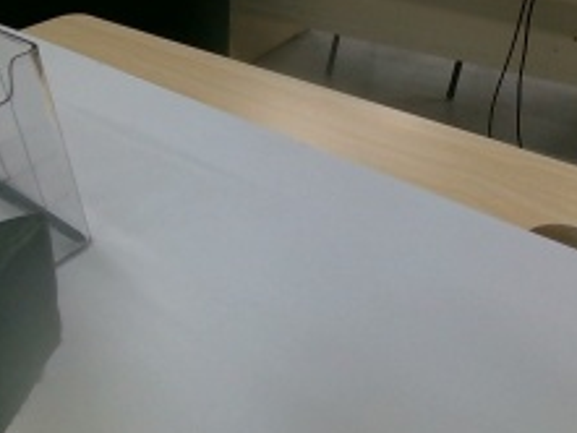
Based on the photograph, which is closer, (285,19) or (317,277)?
(317,277)

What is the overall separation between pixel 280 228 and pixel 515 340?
0.378 ft

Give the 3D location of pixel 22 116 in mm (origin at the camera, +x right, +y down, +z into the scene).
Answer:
(-103, -39, 215)

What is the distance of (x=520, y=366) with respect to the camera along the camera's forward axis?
214 millimetres

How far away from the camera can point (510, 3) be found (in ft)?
4.07

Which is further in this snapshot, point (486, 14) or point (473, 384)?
point (486, 14)

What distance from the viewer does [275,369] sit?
0.709 feet

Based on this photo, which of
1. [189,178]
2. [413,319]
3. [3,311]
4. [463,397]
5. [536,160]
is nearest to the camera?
[3,311]

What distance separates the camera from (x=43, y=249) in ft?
0.25

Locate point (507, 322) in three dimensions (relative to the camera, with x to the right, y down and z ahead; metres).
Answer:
(0.088, 0.042, 0.230)

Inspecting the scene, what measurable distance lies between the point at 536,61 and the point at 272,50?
98.3 cm

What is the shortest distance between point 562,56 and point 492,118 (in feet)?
1.22

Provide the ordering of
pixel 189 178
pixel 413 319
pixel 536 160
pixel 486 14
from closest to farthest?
pixel 413 319, pixel 189 178, pixel 536 160, pixel 486 14

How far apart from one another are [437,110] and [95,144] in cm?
147.2

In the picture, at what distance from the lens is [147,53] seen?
1.637 ft

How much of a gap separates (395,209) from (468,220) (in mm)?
36

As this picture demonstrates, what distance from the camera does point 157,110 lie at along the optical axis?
37.2 cm

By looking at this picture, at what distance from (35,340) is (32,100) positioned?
168 millimetres

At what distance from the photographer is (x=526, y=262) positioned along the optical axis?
10.08 inches

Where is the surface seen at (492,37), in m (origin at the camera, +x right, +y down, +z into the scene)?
(0.471, -0.414, 1.302)

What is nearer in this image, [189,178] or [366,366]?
[366,366]

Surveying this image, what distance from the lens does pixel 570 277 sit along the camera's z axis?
0.813ft

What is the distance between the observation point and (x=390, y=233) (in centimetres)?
27.3
